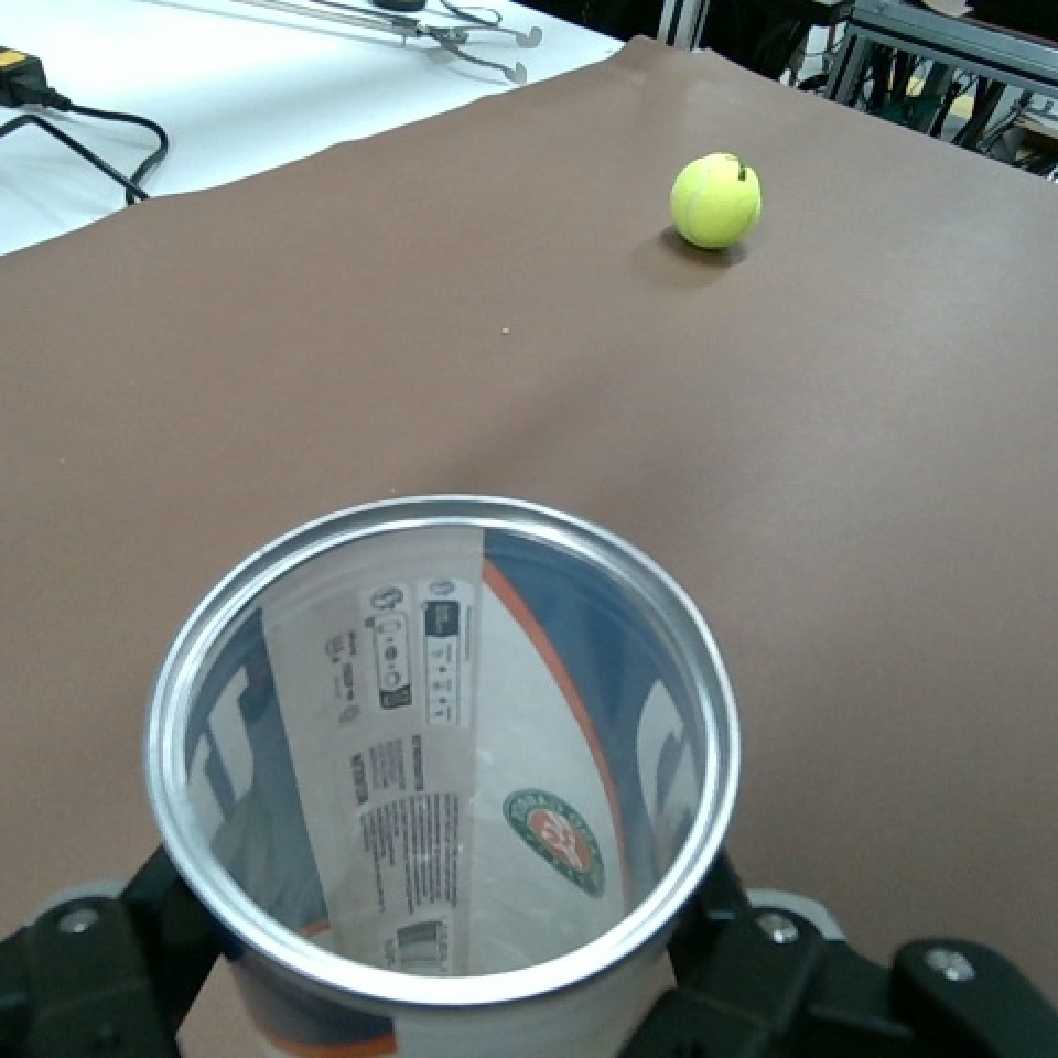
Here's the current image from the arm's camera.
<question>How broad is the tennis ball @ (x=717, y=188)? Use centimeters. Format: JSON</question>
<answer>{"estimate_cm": 6.6}</answer>
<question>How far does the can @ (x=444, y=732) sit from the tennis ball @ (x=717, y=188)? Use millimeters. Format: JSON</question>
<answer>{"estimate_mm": 560}</answer>
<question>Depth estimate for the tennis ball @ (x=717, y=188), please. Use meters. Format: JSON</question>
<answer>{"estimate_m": 0.615}</answer>
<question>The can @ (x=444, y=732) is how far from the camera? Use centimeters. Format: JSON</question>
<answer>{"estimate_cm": 16.6}</answer>
